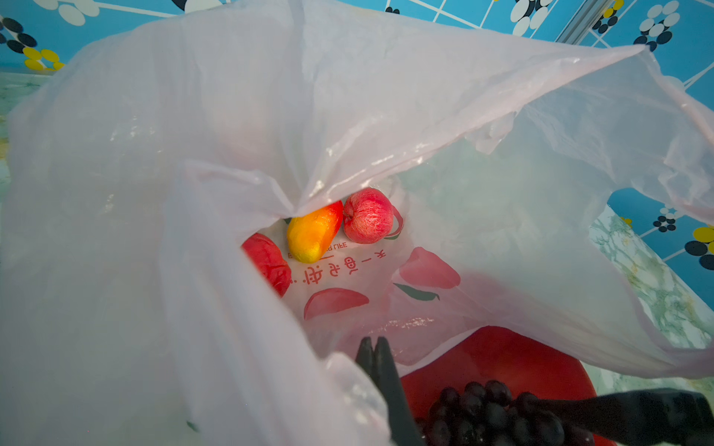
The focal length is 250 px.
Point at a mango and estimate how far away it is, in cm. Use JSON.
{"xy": [312, 235], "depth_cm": 24.5}
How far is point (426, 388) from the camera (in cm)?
23.2
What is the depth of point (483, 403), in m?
0.21
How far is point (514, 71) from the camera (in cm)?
9.2
